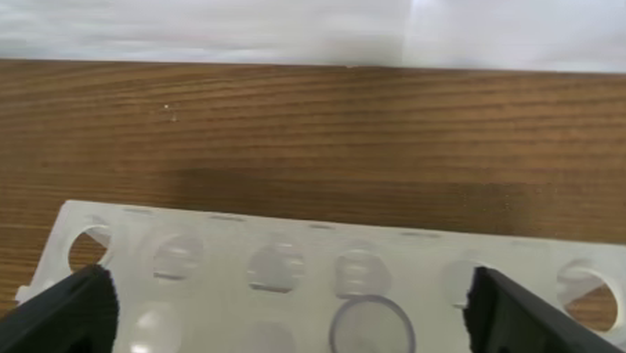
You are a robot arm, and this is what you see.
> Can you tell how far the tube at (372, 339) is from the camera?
Roughly 0.130 metres
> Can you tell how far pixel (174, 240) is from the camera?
Roughly 0.144 metres
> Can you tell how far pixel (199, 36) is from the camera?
Roughly 0.285 metres
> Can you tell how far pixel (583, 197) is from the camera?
Roughly 0.241 metres
